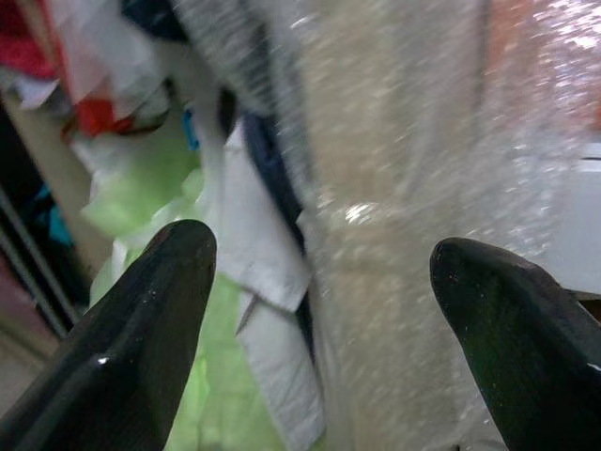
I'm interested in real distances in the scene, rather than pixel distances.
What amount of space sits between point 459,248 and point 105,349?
7.7cm

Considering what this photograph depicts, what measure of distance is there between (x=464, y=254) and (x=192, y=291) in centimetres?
6.2

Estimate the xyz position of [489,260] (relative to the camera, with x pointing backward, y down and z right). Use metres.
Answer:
(-0.080, 0.008, 0.039)

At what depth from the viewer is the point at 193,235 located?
90 mm

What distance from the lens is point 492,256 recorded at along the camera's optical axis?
81 mm

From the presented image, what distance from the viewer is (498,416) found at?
0.076 metres

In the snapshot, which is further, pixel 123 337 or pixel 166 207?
pixel 166 207

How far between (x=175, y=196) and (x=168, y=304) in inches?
22.74

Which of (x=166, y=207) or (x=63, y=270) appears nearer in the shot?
(x=166, y=207)

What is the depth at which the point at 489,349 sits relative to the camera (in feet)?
0.257

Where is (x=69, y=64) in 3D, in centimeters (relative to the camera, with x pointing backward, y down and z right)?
(-41.8, -17.4, -25.5)

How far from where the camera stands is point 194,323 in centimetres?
8.7

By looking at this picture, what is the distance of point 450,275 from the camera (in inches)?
3.79

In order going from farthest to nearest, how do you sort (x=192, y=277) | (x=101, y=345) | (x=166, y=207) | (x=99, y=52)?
(x=166, y=207) > (x=99, y=52) > (x=192, y=277) > (x=101, y=345)

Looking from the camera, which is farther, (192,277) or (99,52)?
(99,52)

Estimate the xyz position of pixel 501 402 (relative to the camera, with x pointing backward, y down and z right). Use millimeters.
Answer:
(-75, 35, 39)

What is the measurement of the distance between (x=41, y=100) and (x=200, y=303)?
551 mm

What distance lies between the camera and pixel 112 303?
0.064m

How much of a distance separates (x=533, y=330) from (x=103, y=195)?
2.143 feet

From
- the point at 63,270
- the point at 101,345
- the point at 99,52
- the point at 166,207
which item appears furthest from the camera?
the point at 63,270

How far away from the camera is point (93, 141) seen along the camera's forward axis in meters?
0.561

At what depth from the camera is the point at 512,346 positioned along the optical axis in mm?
70
